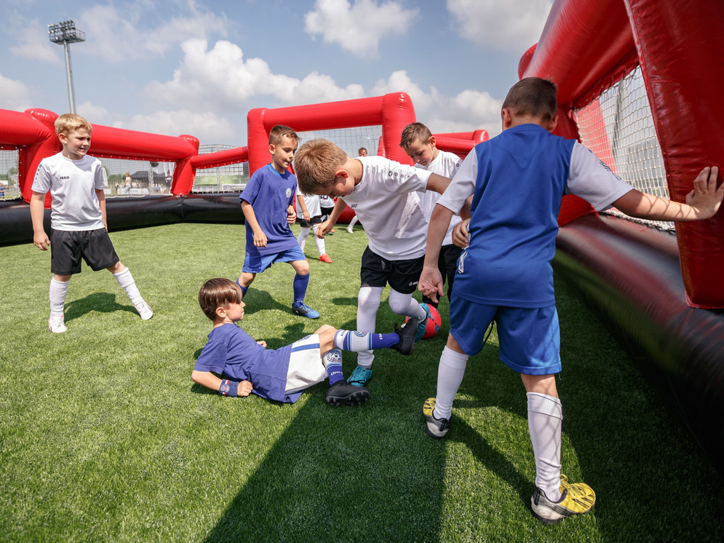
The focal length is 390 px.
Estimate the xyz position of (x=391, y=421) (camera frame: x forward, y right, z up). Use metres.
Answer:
(2.16, 0.17, -0.83)

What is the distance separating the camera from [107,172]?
10.5 m

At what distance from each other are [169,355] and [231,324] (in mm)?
813

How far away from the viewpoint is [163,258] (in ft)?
20.8

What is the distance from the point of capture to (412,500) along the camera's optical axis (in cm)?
166

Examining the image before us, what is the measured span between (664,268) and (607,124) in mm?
2686

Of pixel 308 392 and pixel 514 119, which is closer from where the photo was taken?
pixel 514 119

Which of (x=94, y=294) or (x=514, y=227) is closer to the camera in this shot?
(x=514, y=227)

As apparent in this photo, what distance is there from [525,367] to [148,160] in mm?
11816

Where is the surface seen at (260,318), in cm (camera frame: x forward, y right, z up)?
(373, -97, -45)

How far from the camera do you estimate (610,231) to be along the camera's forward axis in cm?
324

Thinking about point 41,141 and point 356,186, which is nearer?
point 356,186

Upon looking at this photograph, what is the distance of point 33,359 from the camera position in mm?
2855

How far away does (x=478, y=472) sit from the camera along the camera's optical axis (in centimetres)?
181

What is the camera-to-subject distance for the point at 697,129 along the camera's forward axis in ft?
4.84

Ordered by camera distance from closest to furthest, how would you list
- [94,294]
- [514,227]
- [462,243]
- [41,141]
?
[514,227] < [462,243] < [94,294] < [41,141]

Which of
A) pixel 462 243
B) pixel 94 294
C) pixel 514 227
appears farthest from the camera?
pixel 94 294

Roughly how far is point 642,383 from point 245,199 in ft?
10.9

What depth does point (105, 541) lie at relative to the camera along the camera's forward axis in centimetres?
147

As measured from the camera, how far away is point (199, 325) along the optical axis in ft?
11.6

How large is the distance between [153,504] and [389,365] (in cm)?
159

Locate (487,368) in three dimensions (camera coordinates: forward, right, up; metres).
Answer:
(2.75, 0.89, -0.69)

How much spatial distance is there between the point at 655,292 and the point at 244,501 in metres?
2.23
